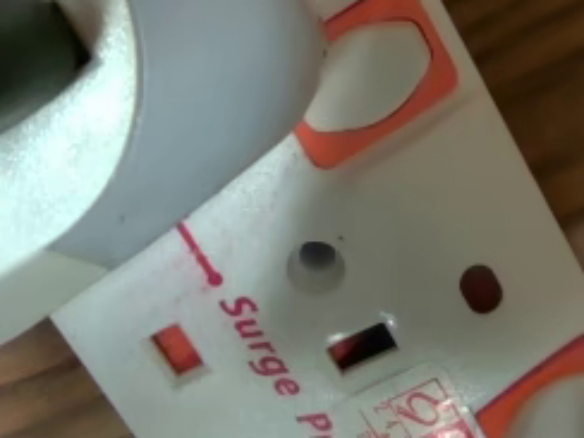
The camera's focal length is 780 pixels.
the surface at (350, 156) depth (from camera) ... 0.095 meters
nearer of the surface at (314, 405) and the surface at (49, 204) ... the surface at (49, 204)
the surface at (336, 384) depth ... 0.105 meters
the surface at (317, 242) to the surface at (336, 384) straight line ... 0.020 meters
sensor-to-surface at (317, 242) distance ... 0.099 meters
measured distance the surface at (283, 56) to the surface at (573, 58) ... 0.066 meters
